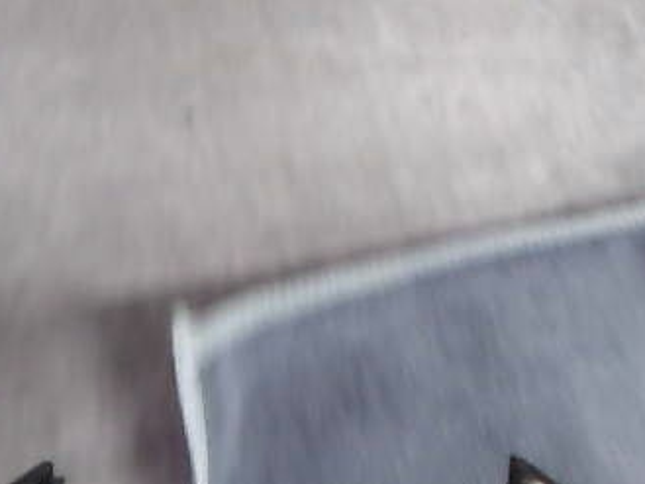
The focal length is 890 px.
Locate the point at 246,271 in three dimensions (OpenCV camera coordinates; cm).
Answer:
(-2.2, 0.8, 24.9)

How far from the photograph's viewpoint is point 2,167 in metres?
0.220

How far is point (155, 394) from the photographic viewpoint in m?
0.222

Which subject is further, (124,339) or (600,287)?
(600,287)

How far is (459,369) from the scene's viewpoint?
28.0 centimetres

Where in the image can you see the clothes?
(495, 473)

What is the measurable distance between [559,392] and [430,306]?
58 millimetres

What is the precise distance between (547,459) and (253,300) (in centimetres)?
11.4

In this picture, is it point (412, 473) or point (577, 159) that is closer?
point (412, 473)

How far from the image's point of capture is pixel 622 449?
0.310m

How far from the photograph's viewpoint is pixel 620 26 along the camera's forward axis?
39.8cm

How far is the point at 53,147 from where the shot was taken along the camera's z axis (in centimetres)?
23.0

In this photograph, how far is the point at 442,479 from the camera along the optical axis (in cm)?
26.2

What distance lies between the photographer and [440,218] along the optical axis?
299 millimetres

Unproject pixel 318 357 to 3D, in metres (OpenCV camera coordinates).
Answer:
(-0.001, 0.033, 0.253)

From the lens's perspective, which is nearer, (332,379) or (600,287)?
(332,379)

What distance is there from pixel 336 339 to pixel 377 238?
1.55 inches

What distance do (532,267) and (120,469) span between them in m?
0.167
